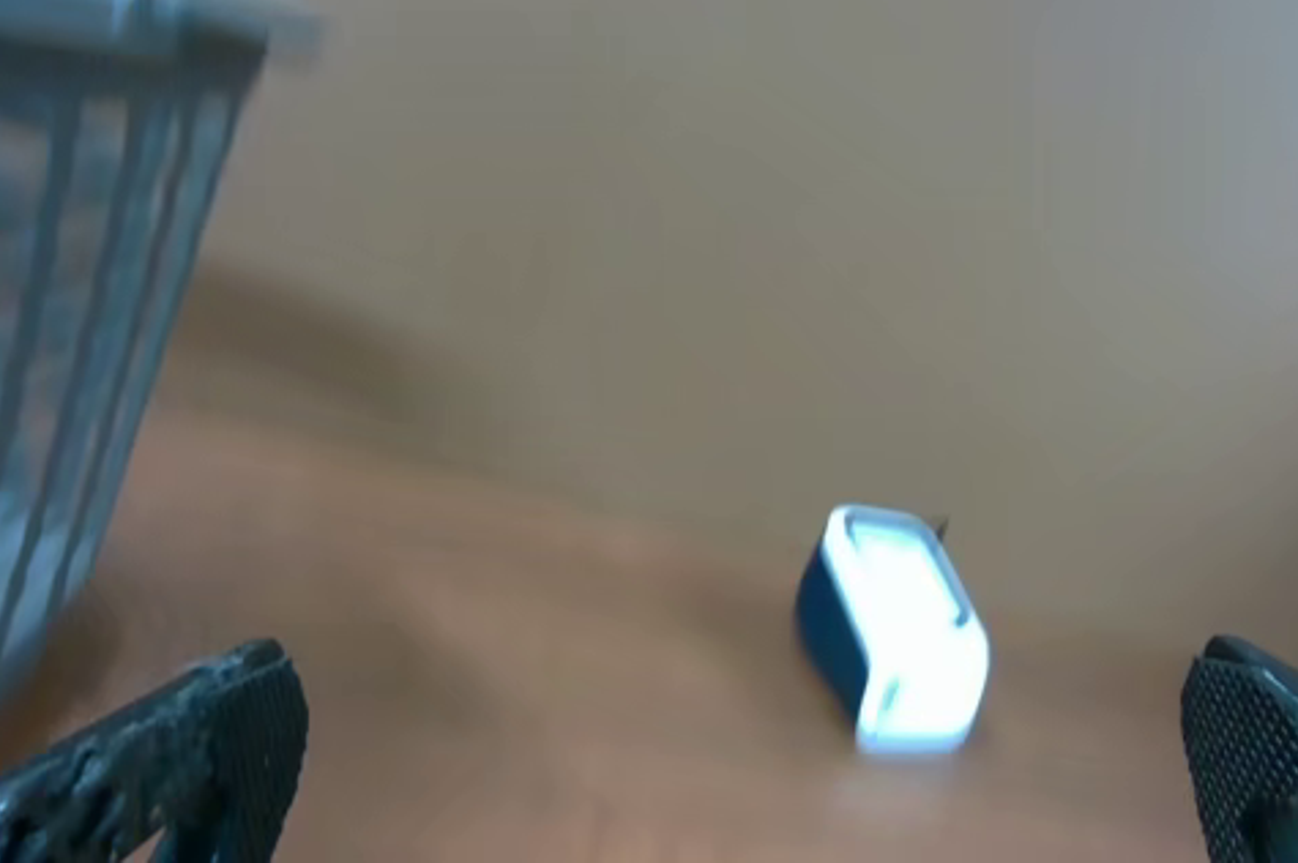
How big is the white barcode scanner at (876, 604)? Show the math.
Actual span ~ 15.8 cm
Endpoints: (830, 511), (950, 750)
Apparent span = sqrt((950 - 830)**2 + (750 - 511)**2) = 267 px
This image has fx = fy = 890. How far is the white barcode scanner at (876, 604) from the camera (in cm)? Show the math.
Depth = focal length * actual span / apparent span = 890 * 15.8 / 267 = 52.7 cm
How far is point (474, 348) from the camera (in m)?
0.599
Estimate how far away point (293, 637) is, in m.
0.437
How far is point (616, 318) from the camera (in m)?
0.608
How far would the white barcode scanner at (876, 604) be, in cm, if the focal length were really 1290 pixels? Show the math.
Depth = focal length * actual span / apparent span = 1290 * 15.8 / 267 = 76.3 cm
